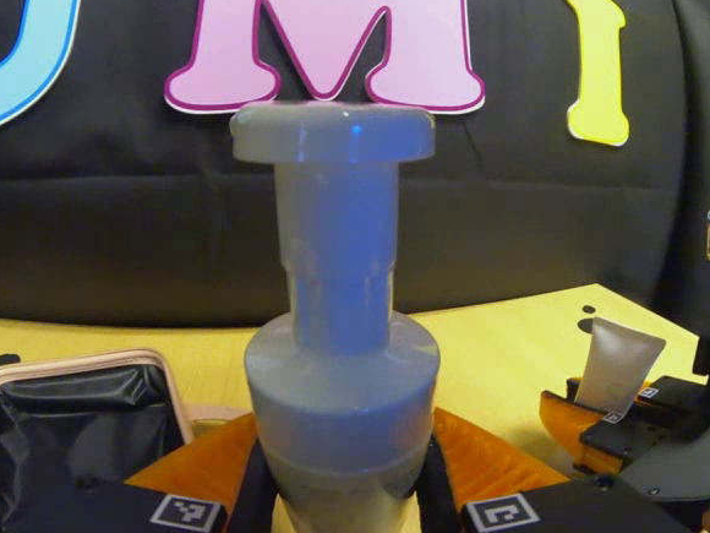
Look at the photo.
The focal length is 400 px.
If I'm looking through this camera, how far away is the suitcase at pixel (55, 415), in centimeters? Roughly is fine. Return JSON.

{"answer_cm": 29}

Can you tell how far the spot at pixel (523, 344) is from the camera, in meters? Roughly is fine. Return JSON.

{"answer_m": 0.49}

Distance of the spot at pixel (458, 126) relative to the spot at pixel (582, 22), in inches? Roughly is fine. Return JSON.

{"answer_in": 12}

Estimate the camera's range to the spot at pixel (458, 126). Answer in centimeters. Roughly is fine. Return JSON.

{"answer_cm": 43}

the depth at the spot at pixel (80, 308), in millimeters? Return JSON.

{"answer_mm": 455}

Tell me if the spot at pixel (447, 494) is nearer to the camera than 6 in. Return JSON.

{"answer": true}

